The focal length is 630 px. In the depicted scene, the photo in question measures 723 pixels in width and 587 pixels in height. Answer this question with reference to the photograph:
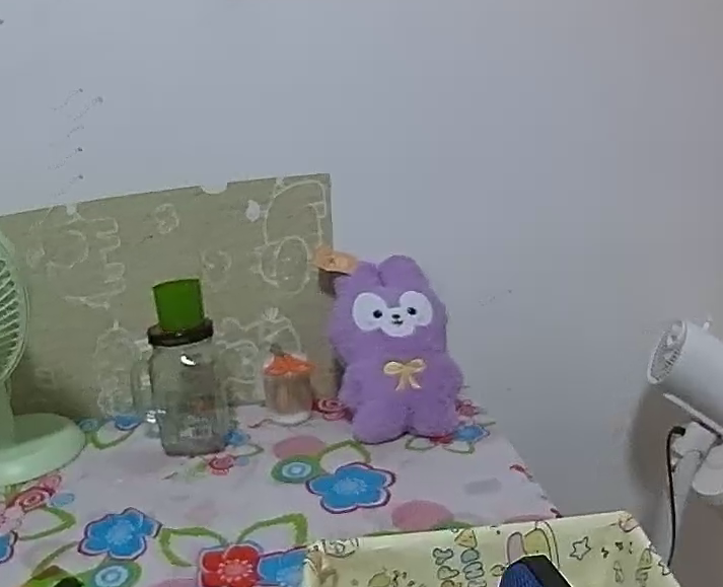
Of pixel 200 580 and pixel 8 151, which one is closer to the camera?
pixel 200 580

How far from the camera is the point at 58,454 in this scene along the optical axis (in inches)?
25.01

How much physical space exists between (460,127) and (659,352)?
38.2 centimetres

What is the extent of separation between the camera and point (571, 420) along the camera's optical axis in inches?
34.03

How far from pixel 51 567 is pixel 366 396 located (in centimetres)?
37.0

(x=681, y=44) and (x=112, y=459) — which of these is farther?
(x=681, y=44)

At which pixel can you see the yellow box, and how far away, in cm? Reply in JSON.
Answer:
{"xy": [447, 580], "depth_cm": 32.5}

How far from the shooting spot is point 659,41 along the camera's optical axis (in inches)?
30.36

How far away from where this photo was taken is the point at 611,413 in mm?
874

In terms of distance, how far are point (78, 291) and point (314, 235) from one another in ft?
1.007

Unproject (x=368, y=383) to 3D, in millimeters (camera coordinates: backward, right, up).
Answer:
(-668, 8, -96)

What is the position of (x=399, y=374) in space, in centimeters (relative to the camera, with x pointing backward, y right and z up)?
(-66.4, 4.1, -8.5)

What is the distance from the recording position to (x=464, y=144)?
2.520ft

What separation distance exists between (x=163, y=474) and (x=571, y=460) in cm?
59.5

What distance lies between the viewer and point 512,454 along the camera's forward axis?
0.620 meters

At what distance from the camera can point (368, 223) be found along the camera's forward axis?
2.531 feet

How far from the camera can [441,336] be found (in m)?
0.712
